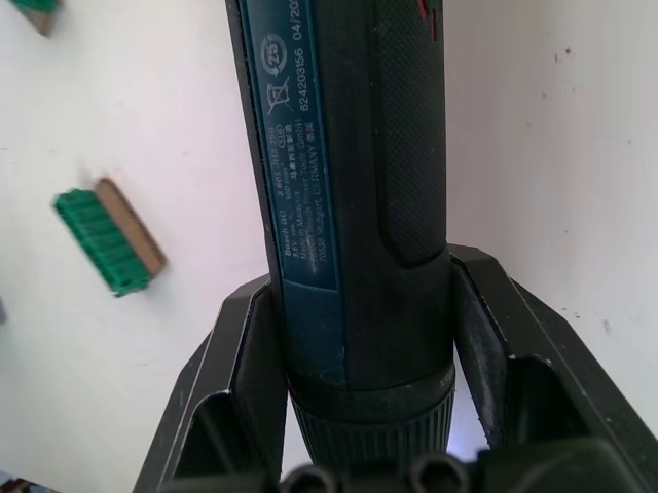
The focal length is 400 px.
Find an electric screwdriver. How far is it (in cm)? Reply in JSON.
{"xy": [343, 103], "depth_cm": 6.1}
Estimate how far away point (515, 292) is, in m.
0.07
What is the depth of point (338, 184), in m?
0.07
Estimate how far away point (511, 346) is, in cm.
6.1
